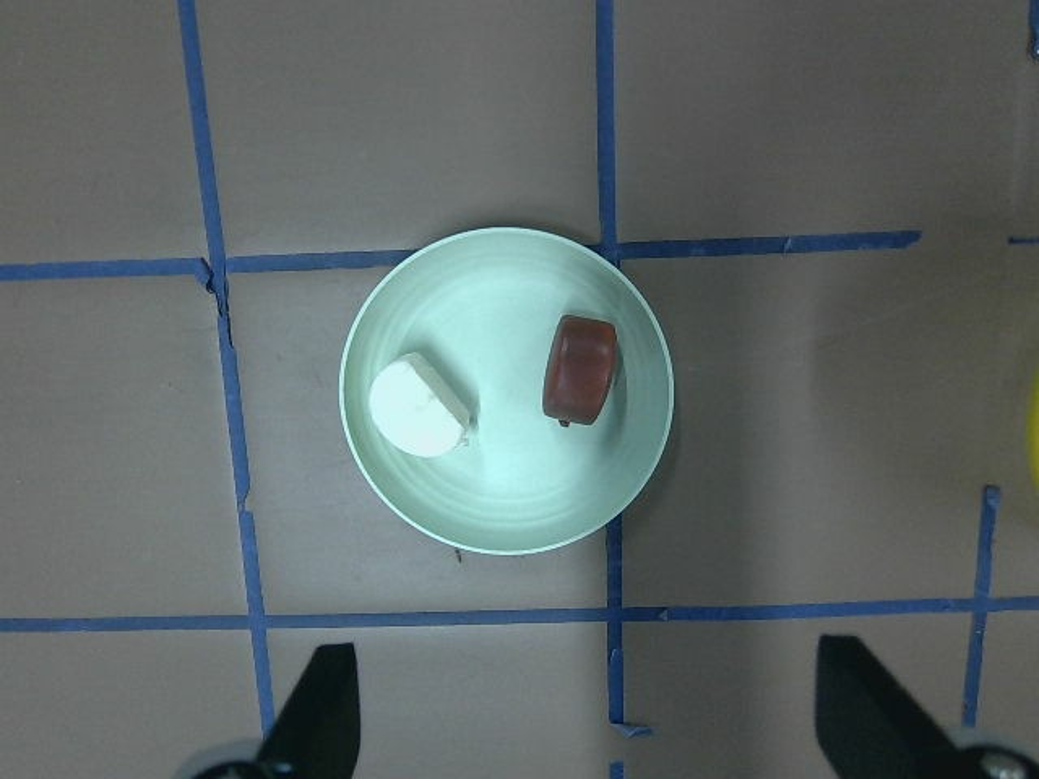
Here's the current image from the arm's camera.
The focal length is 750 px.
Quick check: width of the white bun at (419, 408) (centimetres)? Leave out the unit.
6.0
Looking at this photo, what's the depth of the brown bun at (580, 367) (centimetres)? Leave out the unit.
42.7
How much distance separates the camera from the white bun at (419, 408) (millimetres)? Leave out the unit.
436
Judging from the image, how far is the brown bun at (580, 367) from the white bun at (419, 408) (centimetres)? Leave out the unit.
9.6
